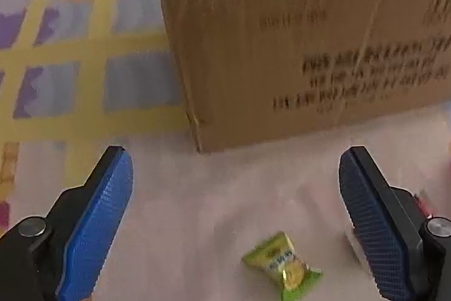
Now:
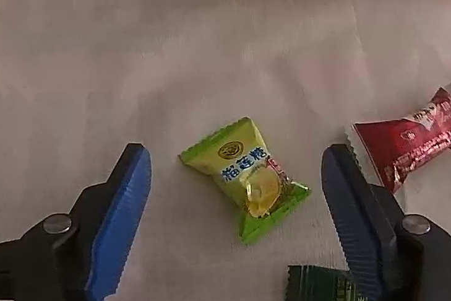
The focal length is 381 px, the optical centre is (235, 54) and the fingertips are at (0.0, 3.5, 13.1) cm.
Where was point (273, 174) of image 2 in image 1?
[298, 265]
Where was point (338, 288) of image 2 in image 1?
out of view
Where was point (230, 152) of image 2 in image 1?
[272, 254]
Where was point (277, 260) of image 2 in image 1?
out of view
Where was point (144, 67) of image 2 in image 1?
[215, 205]
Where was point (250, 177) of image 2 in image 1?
[285, 267]
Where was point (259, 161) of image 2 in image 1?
[290, 258]
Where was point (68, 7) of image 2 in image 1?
[158, 168]
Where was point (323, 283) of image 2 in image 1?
out of view
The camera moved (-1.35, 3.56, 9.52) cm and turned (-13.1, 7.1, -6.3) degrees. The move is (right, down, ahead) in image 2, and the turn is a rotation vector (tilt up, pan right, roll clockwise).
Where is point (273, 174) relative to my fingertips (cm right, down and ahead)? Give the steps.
Match in image 1: (298, 265)
Lens distortion: too large to triangulate
Depth ≈ 12.9 cm
Right of the camera = (x - centre x) · depth / focal length = (273 - 235) · 12.9 / 381 = 1.3 cm
Down from the camera = (y - centre y) · depth / focal length = (174 - 54) · 12.9 / 381 = 4.1 cm
Offset = (right, down, depth) - fingertips = (1.3, 4.1, 12.9) - (0.0, 3.5, 13.1) = (1.3, 0.6, -0.2) cm
Between the fingers? yes
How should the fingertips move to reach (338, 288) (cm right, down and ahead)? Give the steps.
Match in image 1: out of view, so can't triangulate
Depth ≈ 11.6 cm
Right of the camera ≈ 3.7 cm
Down from the camera ≈ 8.5 cm
Offset = (right, down, depth) - fingertips = (3.7, 8.5, 11.6) - (0.0, 3.5, 13.1) = (3.7, 5.0, -1.5) cm
Between the fingers? no
